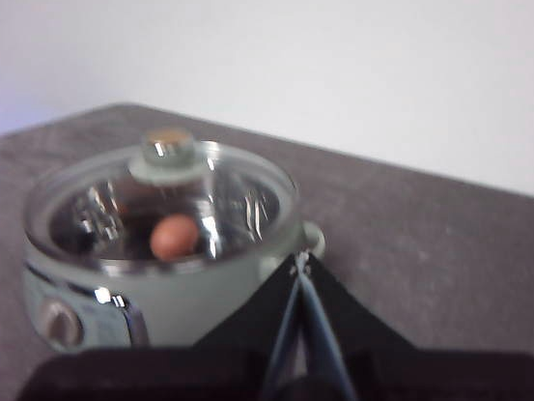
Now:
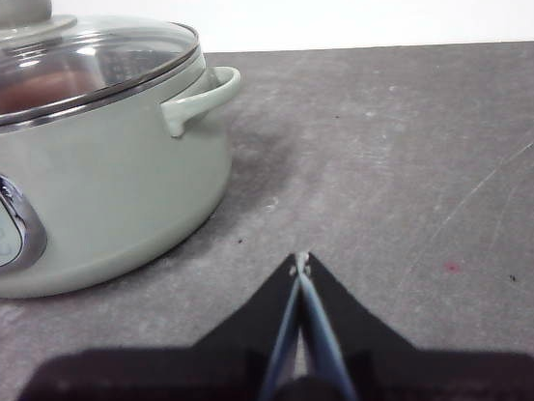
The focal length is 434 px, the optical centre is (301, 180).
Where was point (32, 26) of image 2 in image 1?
[174, 169]
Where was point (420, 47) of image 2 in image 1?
[483, 186]
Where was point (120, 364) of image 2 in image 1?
on the gripper
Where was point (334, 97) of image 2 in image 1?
[393, 225]
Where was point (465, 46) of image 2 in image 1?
[526, 197]
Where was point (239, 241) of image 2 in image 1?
hidden
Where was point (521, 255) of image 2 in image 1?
out of view
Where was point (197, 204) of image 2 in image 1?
hidden
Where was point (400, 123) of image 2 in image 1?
[449, 274]
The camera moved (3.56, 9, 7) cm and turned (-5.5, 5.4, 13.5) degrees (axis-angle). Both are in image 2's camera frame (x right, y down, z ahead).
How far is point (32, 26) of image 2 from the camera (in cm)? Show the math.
Match in image 1: (174, 169)
Lens distortion: small
Without the rotation = (174, 169) rotated by (5.5, -5.4, -13.5) degrees = (124, 162)
Parallax in y = 162 - 26 = 136 px
Pixels from centre = 162 - 180 = -18 px
Depth = (focal length * move down - pixels from centre * move ahead) / parallax = (434 * 9 - (-18) * 7) / 136 = (3906 - (-126)) / 136 = 4032 / 136 = 29.6 cm
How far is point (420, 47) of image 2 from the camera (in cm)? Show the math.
Match in image 1: (483, 186)
Lens distortion: small
Without the rotation = (483, 186) rotated by (5.5, -5.4, -13.5) degrees = (430, 108)
Parallax in y = 108 - 47 = 61 px
Pixels from centre = 108 - 180 = -72 px
Depth = (focal length * move down - pixels from centre * move ahead) / parallax = (434 * 9 - (-72) * 7) / 61 = (3906 - (-504)) / 61 = 4410 / 61 = 72.3 cm
